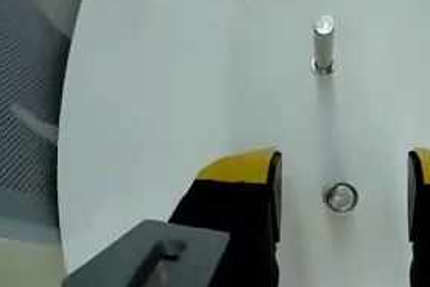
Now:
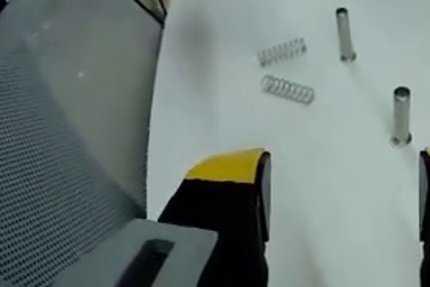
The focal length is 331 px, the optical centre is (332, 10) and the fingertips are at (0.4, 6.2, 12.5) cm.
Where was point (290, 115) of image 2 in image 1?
[219, 0]
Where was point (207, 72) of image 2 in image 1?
out of view
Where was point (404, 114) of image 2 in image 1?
[328, 43]
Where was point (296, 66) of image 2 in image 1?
out of view
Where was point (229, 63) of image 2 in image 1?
out of view
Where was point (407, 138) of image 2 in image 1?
[329, 66]
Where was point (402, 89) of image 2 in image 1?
[327, 21]
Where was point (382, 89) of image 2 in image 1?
out of view
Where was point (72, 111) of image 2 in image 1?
out of view
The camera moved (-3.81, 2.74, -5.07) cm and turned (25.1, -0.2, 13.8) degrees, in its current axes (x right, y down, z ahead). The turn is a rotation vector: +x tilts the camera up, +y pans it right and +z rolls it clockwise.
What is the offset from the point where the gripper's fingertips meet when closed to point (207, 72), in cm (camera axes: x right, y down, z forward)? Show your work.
In image 1: out of view, so can't triangulate
Depth by eye ≈ 34.0 cm
Right of the camera ≈ -13.7 cm
Down from the camera ≈ 6.8 cm
Offset = (right, down, depth) - fingertips = (-13.7, 6.8, 34.0) - (0.4, 6.2, 12.5) = (-14.1, 0.6, 21.5) cm
Would closing now pinch that exact spot? no
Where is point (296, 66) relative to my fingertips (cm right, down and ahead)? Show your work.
In image 1: out of view, so can't triangulate
Depth by eye ≈ 33.4 cm
Right of the camera = (x - centre x) * depth / focal length = (296 - 332) * 33.4 / 331 = -3.6 cm
Down from the camera = (y - centre y) * depth / focal length = (66 - 10) * 33.4 / 331 = 5.7 cm
Offset = (right, down, depth) - fingertips = (-3.6, 5.7, 33.4) - (0.4, 6.2, 12.5) = (-4.0, -0.5, 20.9) cm
Would closing now pinch that exact spot? no
